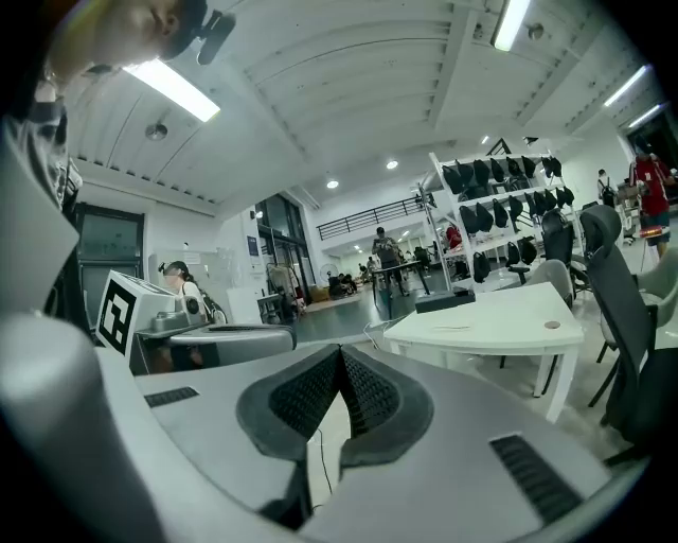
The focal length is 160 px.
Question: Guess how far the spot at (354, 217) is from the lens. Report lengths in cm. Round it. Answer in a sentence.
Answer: In camera coordinates, the spot at (354, 217) has a depth of 657 centimetres.

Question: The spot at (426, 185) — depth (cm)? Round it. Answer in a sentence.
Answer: In this image, the depth of the spot at (426, 185) is roughly 168 centimetres.

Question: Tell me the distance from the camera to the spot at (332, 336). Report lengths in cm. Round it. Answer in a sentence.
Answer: The spot at (332, 336) sits 224 centimetres from the camera.

